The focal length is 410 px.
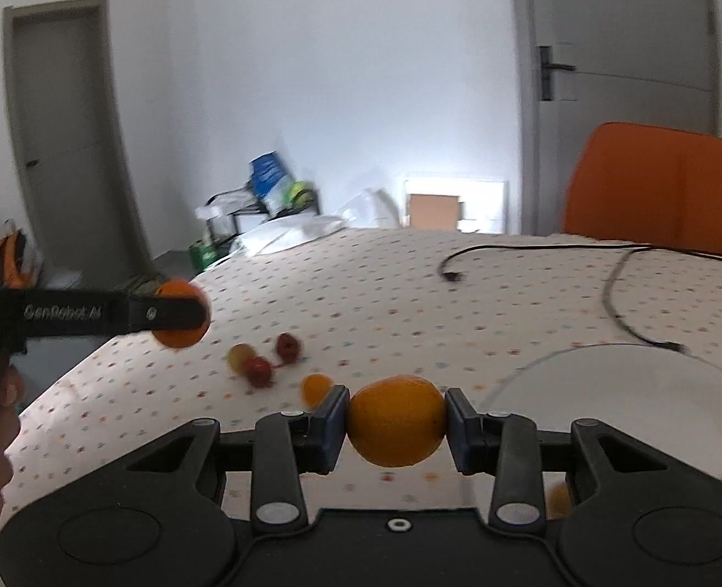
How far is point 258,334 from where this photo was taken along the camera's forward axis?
0.394 m

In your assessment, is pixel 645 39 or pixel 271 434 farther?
pixel 645 39

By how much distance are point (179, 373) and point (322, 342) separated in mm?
139

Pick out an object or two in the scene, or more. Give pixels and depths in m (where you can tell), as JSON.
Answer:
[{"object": "white plate", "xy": [662, 402], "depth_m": 0.209}, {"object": "small orange", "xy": [315, 388]}, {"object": "yellow fruit", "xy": [239, 356], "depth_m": 0.330}]

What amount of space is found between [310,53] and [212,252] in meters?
1.193

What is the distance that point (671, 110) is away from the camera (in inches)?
45.62

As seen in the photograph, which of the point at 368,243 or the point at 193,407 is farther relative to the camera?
the point at 368,243

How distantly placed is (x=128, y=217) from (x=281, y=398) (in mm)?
2723

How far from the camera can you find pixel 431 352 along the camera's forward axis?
33.4 centimetres

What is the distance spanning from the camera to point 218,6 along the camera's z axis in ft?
5.725

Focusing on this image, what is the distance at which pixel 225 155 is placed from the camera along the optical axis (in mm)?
2188

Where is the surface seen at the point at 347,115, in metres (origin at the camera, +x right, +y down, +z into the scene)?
(-0.075, -0.831, 1.797)

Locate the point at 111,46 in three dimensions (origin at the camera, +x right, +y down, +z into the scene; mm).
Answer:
(-1816, -1728, 2109)

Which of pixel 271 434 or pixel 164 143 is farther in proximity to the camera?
pixel 164 143

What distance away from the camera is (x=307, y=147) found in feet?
6.433

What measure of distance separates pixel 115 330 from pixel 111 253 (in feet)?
9.141

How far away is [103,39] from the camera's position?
1920 mm

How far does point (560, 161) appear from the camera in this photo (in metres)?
1.481
